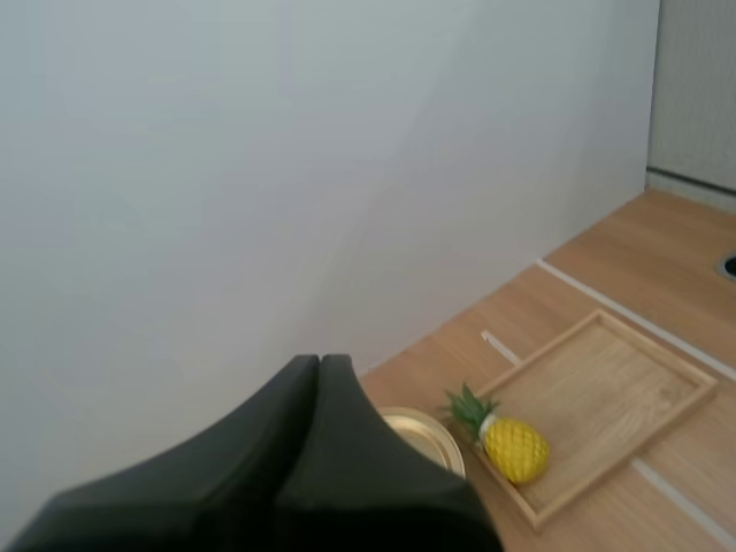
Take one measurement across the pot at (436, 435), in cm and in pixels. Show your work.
Real size ≈ 10.5 cm
Edges: (392, 407), (464, 465)
Apparent size = √((464 - 392)² + (465 - 407)²) = 92 px
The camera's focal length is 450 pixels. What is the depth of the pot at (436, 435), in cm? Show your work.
Distance from the camera = focal length · real size / apparent size = 450 · 10.5 / 92 = 51.4 cm
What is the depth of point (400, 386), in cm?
63.6
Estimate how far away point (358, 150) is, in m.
0.494
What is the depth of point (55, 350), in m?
0.437
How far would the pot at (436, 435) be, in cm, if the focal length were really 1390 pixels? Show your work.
Distance from the camera = focal length · real size / apparent size = 1390 · 10.5 / 92 = 158.6 cm
